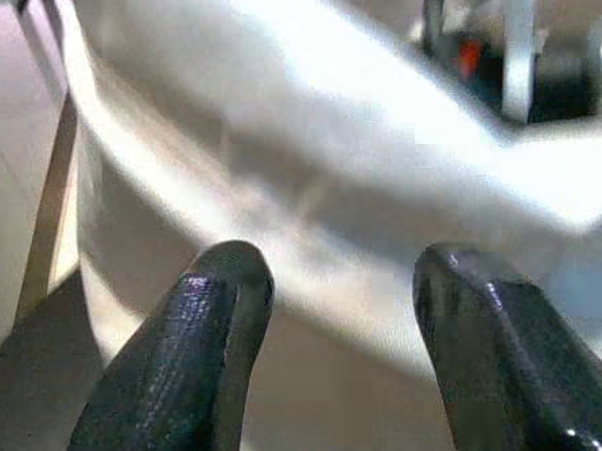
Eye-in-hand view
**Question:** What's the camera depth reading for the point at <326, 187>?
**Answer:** 0.131 metres, roughly.

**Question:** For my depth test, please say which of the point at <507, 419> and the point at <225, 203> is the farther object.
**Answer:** The point at <225, 203>, I'd say.

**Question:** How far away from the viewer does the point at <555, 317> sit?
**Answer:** Its depth is about 0.072 metres.

